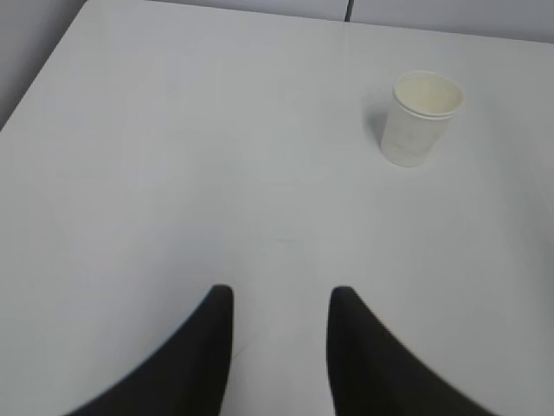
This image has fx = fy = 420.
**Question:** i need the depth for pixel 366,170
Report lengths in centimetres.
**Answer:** That's 47.8 centimetres.

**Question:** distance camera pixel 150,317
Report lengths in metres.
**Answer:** Maybe 0.354 metres.

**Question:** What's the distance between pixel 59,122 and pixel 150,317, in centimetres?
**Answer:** About 26.6 centimetres.

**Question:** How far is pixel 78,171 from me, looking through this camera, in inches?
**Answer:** Maybe 17.5 inches.

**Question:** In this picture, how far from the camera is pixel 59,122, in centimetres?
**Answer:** Roughly 48.6 centimetres from the viewpoint.

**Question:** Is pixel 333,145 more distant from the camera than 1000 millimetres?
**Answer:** No

